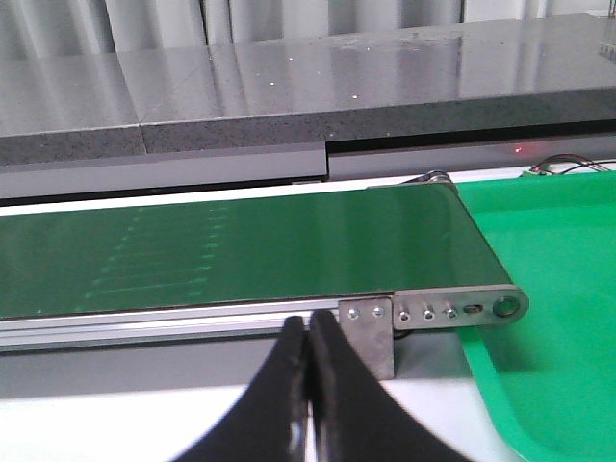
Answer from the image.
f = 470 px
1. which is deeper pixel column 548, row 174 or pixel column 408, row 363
pixel column 548, row 174
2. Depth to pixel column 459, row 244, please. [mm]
334 mm
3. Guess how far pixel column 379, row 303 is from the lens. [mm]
294 mm
